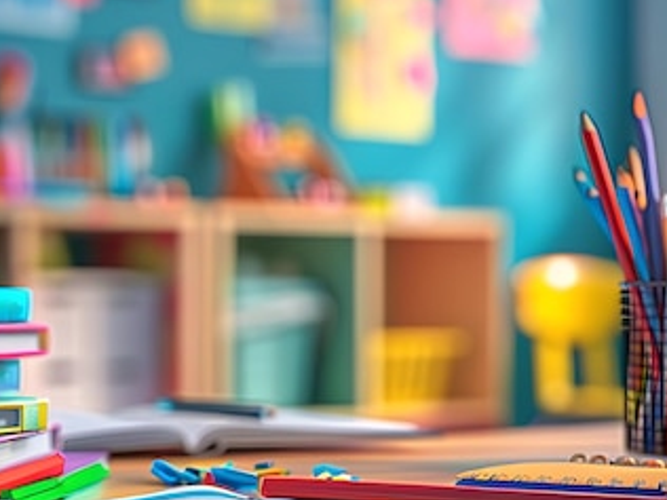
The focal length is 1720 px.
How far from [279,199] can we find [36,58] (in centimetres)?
64

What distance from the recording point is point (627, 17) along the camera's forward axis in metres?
4.89

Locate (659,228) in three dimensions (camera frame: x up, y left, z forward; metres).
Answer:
(0.01, -0.22, 1.14)

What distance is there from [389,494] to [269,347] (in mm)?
2959

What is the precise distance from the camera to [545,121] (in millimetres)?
4748

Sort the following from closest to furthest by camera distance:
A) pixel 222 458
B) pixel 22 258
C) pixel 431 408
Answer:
pixel 222 458, pixel 22 258, pixel 431 408

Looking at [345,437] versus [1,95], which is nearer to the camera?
[345,437]

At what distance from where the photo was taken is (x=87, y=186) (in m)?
3.74

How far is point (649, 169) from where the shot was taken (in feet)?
3.76

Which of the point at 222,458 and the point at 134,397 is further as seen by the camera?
the point at 134,397

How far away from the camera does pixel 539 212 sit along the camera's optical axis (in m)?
4.71

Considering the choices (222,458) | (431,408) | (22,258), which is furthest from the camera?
(431,408)

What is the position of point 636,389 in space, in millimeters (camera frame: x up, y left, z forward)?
(-93, -202, 1149)

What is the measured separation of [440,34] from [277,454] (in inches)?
132

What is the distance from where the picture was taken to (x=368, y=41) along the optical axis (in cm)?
441

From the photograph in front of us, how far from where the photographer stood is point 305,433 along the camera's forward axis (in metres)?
1.33

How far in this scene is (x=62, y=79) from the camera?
3.92 meters

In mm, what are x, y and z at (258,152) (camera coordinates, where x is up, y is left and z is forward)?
(228, 176, 4041)

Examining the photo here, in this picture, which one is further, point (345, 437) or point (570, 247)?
point (570, 247)

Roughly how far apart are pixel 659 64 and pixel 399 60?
30.8 inches

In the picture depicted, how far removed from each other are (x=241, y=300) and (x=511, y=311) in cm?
111

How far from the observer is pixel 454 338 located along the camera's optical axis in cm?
426

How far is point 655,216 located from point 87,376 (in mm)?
2528
